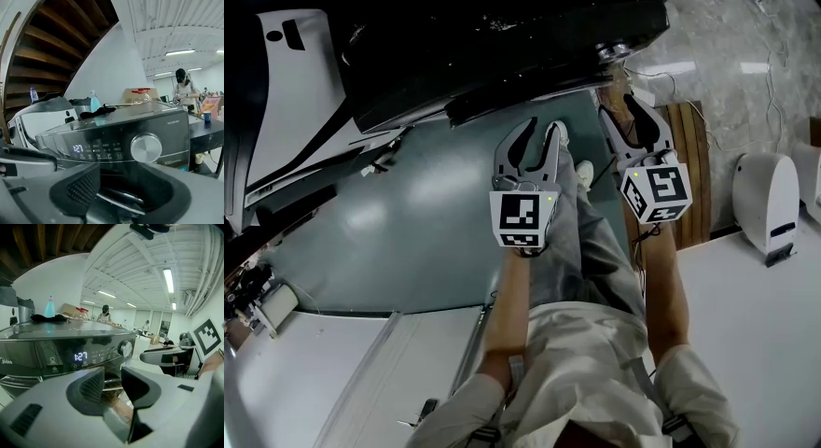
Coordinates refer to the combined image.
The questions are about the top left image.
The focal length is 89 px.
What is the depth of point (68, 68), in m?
1.419
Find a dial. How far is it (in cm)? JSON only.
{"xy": [146, 147], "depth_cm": 16.9}
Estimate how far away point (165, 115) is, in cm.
17.3
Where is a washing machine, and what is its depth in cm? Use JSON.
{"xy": [107, 129], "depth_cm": 20.0}
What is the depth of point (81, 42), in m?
1.199
